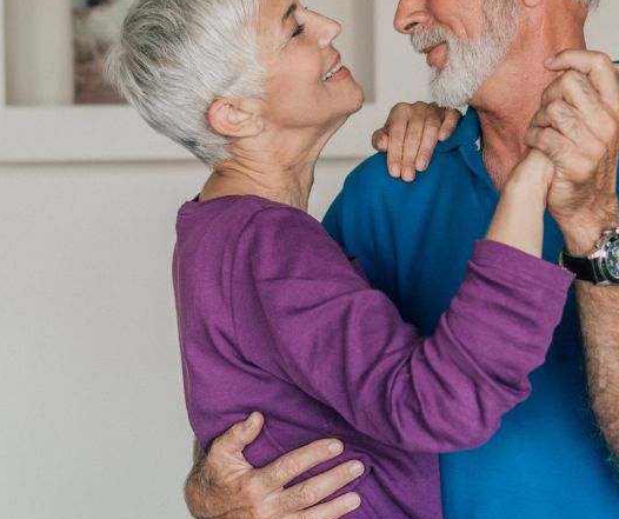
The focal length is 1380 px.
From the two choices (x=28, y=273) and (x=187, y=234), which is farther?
(x=28, y=273)

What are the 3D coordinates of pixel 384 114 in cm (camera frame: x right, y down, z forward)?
(15, -29, 276)

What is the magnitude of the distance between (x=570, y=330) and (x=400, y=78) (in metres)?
1.30

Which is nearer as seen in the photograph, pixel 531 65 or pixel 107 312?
pixel 531 65

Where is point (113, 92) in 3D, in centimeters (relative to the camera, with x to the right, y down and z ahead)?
(-41, -35, 293)

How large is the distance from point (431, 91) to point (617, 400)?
55 cm

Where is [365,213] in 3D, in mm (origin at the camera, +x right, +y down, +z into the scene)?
(75, -61, 1849)

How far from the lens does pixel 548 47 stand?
67.6 inches

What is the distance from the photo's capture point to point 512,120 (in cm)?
174

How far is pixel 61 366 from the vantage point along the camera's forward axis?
291 cm

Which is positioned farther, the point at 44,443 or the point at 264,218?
the point at 44,443

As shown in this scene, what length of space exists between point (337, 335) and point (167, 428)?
5.60 ft

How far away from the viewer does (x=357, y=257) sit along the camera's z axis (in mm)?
1835

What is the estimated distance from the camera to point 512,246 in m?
1.21

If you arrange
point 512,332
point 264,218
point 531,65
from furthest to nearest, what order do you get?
1. point 531,65
2. point 264,218
3. point 512,332

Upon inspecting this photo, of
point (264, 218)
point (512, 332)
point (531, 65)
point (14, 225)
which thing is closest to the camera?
point (512, 332)

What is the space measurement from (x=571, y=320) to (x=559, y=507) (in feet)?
0.68

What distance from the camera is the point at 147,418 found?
9.68 feet

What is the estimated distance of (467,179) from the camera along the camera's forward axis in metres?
1.75

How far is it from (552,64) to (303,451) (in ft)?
1.61

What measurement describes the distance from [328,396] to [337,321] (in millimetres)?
77

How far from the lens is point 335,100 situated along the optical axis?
1598 mm

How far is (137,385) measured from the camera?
9.65ft
